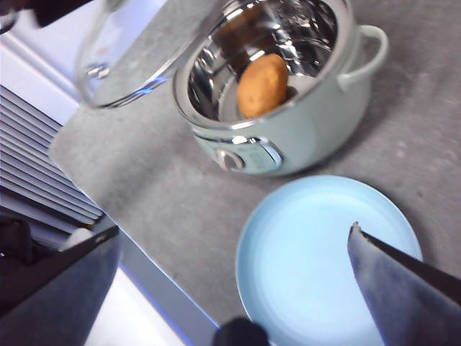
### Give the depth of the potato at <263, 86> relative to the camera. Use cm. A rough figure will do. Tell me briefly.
Around 41cm.

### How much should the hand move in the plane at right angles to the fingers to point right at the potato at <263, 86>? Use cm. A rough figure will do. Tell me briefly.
3cm right and 3cm up in the end effector's frame.

